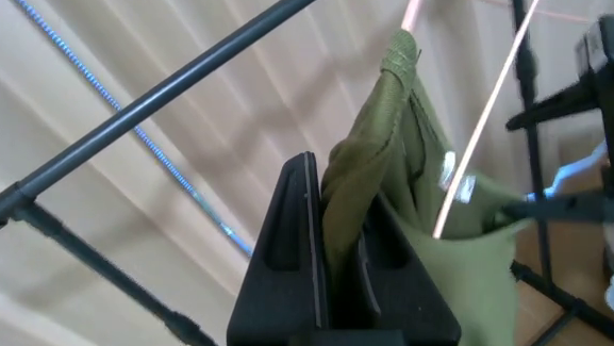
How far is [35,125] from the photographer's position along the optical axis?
0.503 metres

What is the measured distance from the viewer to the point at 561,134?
1085mm

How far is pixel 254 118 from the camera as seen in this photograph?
2.124ft

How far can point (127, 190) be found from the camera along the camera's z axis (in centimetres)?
60.0

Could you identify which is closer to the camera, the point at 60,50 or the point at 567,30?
the point at 60,50

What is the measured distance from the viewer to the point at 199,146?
0.631 m

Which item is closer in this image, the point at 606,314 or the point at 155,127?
the point at 155,127

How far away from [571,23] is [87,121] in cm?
111.3

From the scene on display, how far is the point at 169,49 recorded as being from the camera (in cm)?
53.5

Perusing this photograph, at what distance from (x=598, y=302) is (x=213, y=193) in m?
1.138

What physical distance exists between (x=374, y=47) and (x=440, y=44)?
0.565 ft

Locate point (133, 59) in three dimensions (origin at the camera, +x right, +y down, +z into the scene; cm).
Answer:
(-26.7, -17.5, 52.4)

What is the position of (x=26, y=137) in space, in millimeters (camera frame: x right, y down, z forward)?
(-429, -54, 510)

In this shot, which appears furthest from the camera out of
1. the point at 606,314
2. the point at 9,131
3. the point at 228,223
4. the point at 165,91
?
the point at 606,314

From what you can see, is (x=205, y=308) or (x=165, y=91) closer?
(x=165, y=91)

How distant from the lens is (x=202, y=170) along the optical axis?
0.652m

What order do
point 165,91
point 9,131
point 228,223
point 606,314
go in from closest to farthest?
1. point 165,91
2. point 9,131
3. point 228,223
4. point 606,314

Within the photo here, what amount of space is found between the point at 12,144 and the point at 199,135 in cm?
27.9

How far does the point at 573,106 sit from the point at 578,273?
1018mm

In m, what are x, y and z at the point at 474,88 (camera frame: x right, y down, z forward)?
(0.407, -0.205, 0.861)

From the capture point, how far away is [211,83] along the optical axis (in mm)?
593

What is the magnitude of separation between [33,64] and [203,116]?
0.248 meters

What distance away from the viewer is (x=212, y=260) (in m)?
0.738
